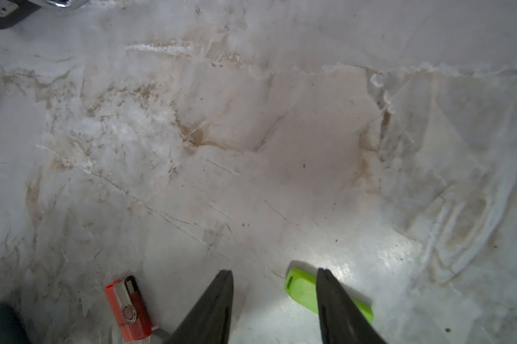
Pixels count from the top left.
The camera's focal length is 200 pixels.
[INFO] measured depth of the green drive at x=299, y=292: 136 millimeters
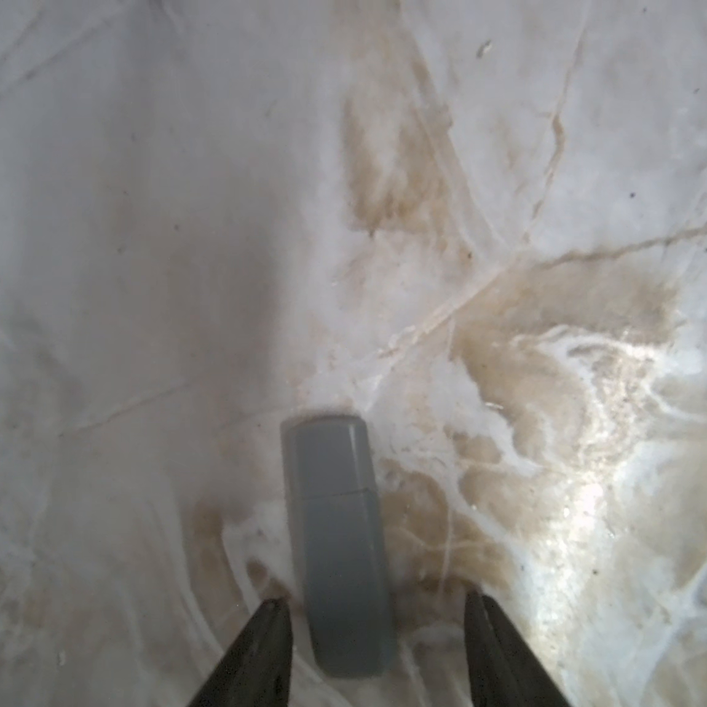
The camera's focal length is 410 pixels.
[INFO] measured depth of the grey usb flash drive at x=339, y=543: 90 millimeters
